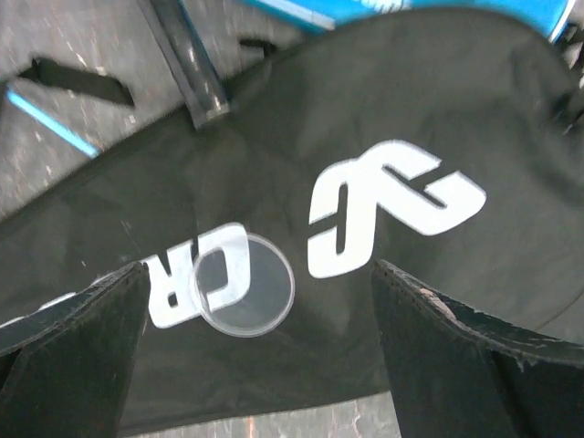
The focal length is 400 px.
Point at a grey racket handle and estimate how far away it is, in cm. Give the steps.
Pixel: (188, 61)
Opposite edges: (168, 64), (204, 48)
Size in the image = sqrt((204 - 168)^2 + (64 - 48)^2) = 39 px
Actual size: about 2.4 cm
Distance from the camera = focal length * actual size / size in the image = 400 * 2.4 / 39 = 24.6 cm
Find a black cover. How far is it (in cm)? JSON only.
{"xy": [432, 91], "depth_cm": 24.5}
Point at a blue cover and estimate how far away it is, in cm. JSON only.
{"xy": [540, 17], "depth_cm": 24.8}
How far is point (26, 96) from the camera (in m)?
0.301
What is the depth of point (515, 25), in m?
0.236
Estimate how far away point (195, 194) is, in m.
0.259
